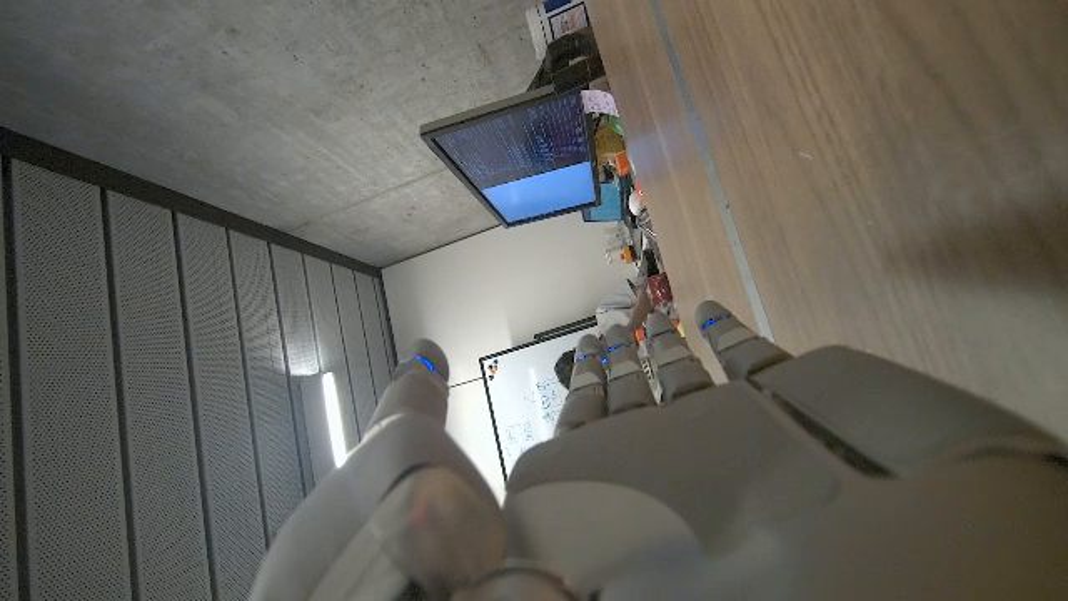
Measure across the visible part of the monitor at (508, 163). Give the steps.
Real size ≈ 36.0 cm
Edge pixels: (459, 178), (591, 140)
Apparent size = √((591 - 459)² + (178 - 140)²) = 137 px
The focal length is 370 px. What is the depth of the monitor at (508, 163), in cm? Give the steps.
Distance = focal length × real size / apparent size = 370 × 36.0 / 137 = 97.2 cm
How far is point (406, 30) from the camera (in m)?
1.084
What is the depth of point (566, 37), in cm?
82.0
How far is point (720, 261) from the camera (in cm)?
30.0
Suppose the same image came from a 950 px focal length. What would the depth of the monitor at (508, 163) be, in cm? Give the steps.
Distance = focal length × real size / apparent size = 950 × 36.0 / 137 = 249.6 cm
